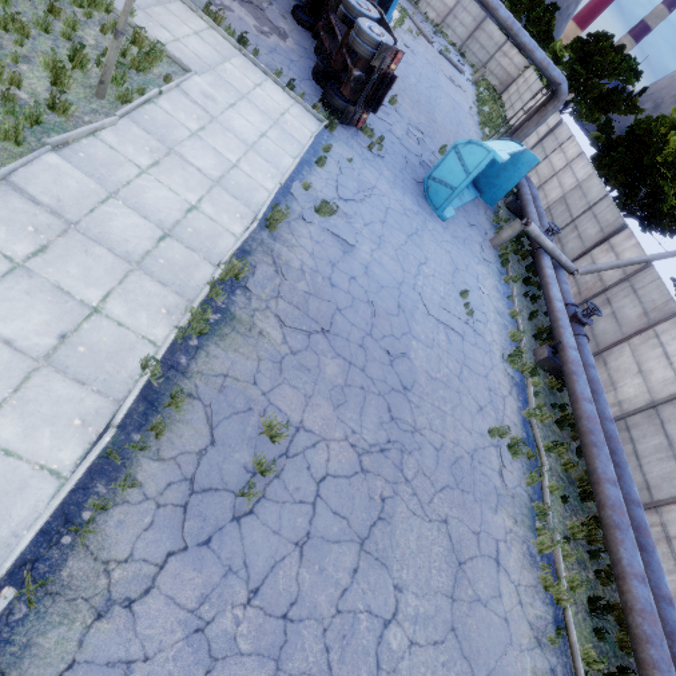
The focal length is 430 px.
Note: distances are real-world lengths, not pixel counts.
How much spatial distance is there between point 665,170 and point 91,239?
2597 centimetres

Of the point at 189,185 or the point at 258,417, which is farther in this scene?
the point at 189,185

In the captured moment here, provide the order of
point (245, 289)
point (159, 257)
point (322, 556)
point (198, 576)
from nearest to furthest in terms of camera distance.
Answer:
point (198, 576) < point (322, 556) < point (159, 257) < point (245, 289)

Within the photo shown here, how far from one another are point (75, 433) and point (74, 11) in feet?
26.9

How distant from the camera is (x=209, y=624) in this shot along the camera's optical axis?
495cm

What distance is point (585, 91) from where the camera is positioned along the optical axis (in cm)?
3296

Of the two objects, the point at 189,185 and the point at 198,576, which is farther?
the point at 189,185

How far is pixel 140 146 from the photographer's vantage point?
7905 mm

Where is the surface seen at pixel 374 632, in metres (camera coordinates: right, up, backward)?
(0.51, -4.00, -6.06)

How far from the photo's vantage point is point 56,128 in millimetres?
6950

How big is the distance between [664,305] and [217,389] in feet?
51.1

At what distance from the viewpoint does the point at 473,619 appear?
719 cm

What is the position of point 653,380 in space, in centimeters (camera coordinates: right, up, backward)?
(1008, -131, -1341)

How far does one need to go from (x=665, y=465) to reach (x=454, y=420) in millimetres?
7155

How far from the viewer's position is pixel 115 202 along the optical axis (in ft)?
22.8

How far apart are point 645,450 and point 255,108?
14767 millimetres

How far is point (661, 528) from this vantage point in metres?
11.2

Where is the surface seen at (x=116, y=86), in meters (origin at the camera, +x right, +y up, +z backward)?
(-4.31, 4.93, -8.21)

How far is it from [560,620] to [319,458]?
598cm

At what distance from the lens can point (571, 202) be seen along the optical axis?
72.4 ft

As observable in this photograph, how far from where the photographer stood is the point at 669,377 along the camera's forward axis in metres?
13.0

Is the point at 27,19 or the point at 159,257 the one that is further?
the point at 27,19

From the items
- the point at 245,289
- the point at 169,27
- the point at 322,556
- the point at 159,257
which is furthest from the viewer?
the point at 169,27
